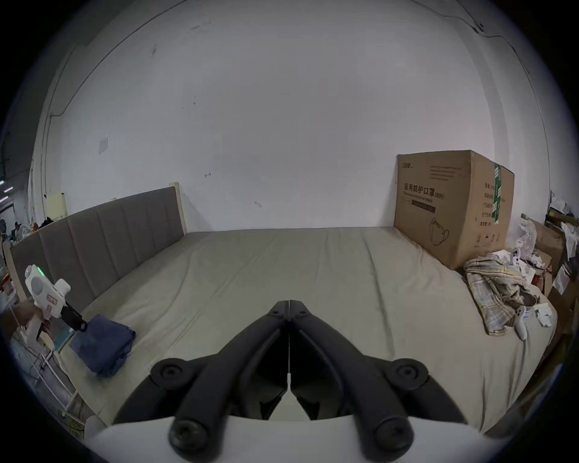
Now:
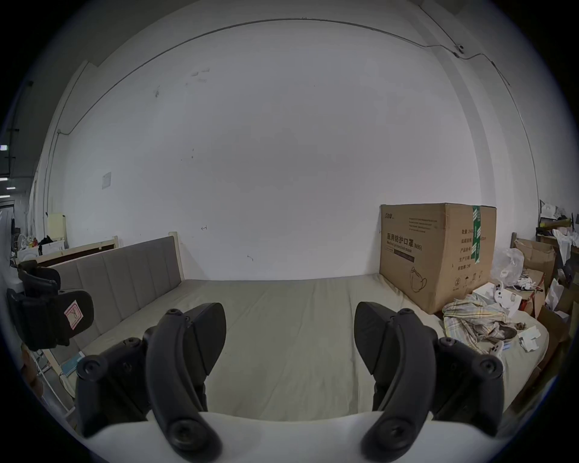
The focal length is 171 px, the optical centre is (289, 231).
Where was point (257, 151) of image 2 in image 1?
[265, 92]
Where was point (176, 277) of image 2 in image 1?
[178, 230]
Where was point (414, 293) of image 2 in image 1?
[433, 246]
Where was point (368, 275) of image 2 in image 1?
[382, 228]
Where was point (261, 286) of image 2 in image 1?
[269, 234]
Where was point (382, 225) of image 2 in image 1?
[398, 175]
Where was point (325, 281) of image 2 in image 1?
[338, 230]
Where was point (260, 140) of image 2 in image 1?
[268, 81]
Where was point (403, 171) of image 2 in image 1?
[420, 124]
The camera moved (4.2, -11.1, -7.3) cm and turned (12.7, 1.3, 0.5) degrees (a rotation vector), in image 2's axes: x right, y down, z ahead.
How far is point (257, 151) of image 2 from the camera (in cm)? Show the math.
Match in image 1: (265, 92)
Lens distortion: too large to triangulate
Depth by eye ≈ 105.7 cm
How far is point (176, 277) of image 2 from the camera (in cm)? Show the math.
Match in image 1: (178, 230)
Lens distortion: too large to triangulate
Depth by eye ≈ 105.9 cm
